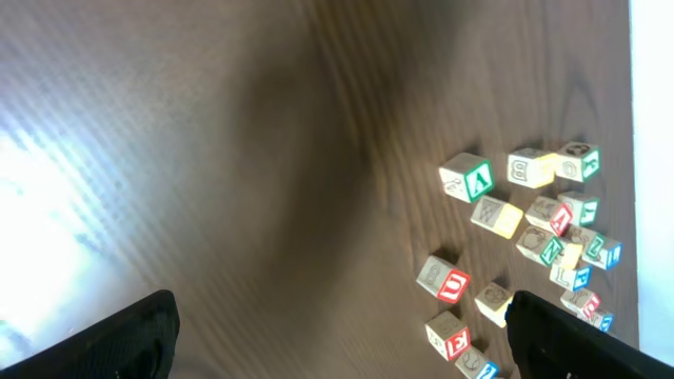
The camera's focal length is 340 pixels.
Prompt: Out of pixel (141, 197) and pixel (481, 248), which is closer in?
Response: Pixel (141, 197)

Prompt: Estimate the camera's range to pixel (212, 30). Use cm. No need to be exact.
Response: 20 cm

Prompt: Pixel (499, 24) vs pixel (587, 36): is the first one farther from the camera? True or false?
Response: False

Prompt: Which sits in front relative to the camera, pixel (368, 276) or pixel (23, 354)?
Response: Pixel (23, 354)

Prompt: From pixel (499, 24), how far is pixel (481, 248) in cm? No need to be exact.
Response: 22 cm

